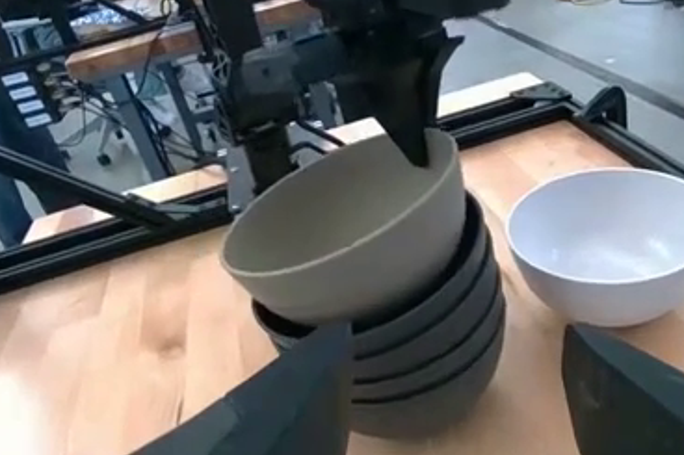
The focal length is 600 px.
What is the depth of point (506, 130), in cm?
74.3
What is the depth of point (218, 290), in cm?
59.6
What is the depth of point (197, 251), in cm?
66.9
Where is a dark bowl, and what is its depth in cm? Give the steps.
Pixel: (407, 418)
Opposite edges: (368, 436), (501, 351)
Size in pixels = sqrt((501 - 368)**2 + (436 - 351)**2) = 158 px
Actual size ~ 9.5 cm
Distance from the camera = focal length * actual size / size in pixels = 600 * 9.5 / 158 = 36.1 cm
